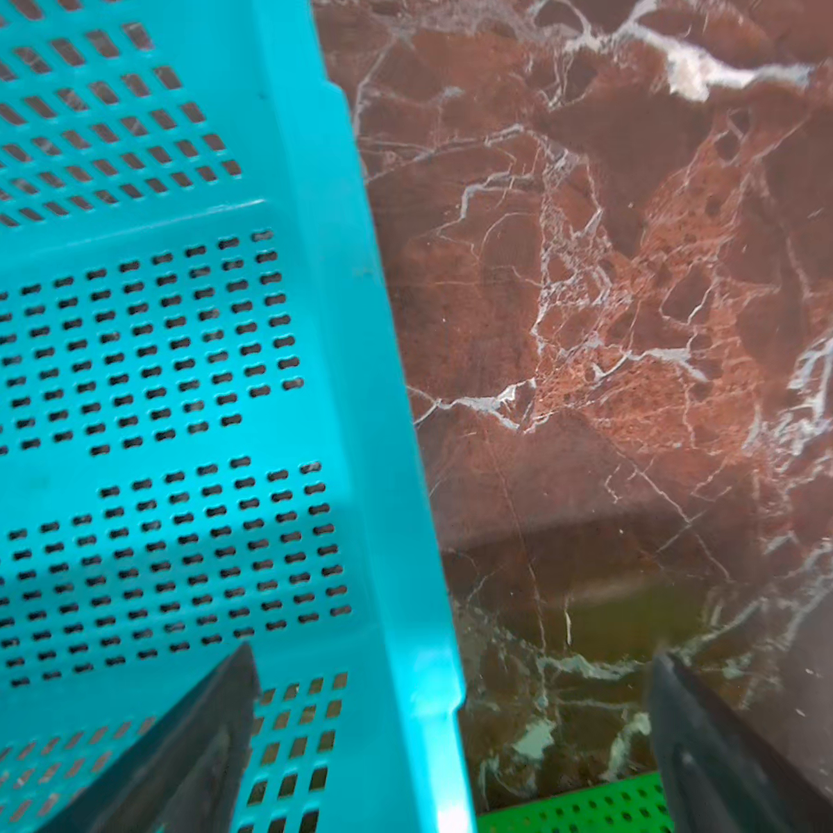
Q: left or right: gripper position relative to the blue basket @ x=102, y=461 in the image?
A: Right.
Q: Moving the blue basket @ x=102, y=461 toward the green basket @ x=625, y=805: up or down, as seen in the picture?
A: Down.
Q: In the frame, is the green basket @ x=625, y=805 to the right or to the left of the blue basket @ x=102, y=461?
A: Right.
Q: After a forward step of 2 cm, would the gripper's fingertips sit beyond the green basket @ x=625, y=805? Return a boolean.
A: False
